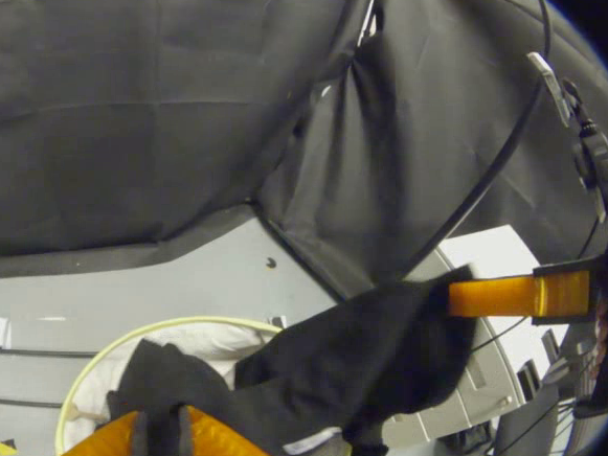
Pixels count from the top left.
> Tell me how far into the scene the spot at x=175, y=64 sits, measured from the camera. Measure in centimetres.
About 71.3 cm
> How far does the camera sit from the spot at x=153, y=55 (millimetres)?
About 664 mm
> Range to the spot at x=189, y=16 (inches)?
About 25.6 in
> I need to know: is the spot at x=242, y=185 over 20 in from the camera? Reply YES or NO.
YES
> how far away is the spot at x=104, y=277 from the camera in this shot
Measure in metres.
About 0.876 m
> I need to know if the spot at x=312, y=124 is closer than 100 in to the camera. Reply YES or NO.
YES
